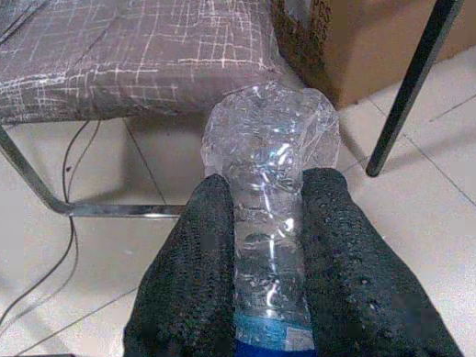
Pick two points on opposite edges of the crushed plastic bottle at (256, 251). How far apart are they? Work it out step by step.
True span ≈ 7.6 cm
Opposite edges: (245, 343), (278, 84)
Span in pixels = √((278 - 245)² + (343 - 84)²) = 261 px
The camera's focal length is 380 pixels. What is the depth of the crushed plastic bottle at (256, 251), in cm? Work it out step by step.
Depth = focal length × true span / span in pixels = 380 × 7.6 / 261 = 11.1 cm
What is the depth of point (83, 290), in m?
0.720
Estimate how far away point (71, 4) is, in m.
0.498
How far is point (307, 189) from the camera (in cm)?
9.5
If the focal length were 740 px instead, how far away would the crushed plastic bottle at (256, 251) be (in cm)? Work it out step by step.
Depth = focal length × true span / span in pixels = 740 × 7.6 / 261 = 21.5 cm
